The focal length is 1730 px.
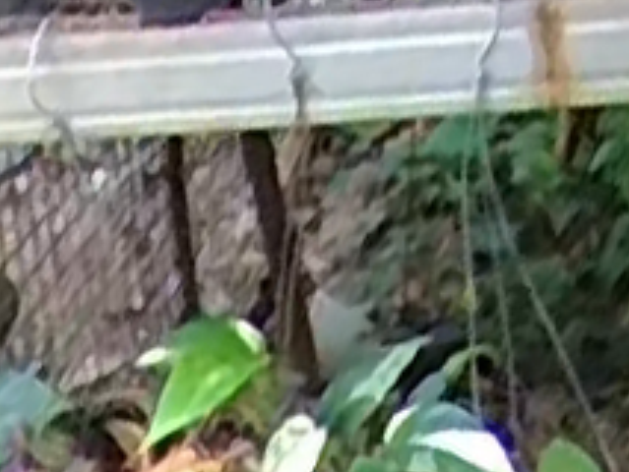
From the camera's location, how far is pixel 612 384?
9.285ft

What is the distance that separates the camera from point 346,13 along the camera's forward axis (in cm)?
113.9

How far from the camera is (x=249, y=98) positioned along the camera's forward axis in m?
1.181

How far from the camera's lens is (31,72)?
1.210 m

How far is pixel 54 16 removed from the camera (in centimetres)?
119.3

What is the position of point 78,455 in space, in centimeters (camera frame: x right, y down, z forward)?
(-17.9, 16.7, 134.6)

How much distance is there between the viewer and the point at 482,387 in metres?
2.668

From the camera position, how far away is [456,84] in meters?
1.157

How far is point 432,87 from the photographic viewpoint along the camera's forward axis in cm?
115.8

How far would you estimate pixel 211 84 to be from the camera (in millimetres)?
1188
